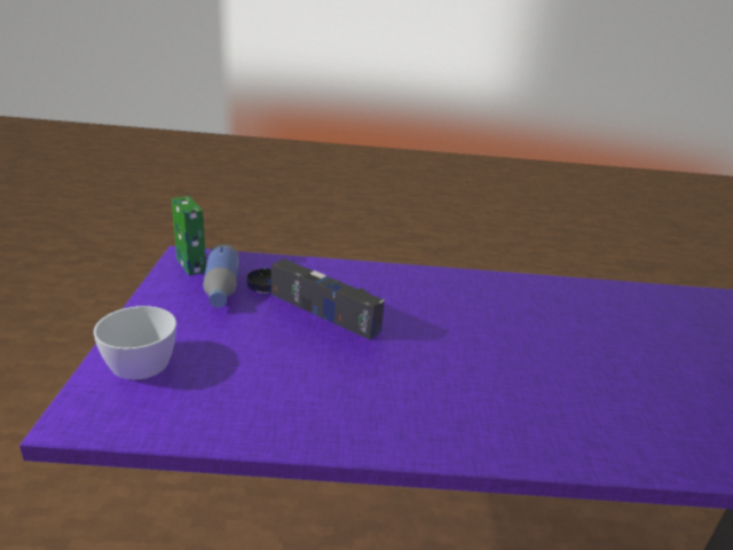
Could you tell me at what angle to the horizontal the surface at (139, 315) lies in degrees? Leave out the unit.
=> 83
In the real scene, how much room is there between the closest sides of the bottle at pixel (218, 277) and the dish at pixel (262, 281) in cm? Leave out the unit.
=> 1.8
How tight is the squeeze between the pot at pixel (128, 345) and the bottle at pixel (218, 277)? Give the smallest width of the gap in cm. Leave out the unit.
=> 10.9
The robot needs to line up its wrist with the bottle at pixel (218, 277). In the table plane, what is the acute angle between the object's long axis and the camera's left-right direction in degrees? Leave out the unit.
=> 81
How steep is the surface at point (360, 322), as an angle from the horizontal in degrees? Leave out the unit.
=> 90
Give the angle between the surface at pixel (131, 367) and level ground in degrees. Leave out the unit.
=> 75
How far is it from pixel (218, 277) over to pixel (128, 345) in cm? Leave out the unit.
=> 19.4
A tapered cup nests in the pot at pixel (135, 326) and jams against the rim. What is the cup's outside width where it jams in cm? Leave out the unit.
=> 10.8
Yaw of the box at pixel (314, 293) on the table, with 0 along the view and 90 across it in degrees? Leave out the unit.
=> 58
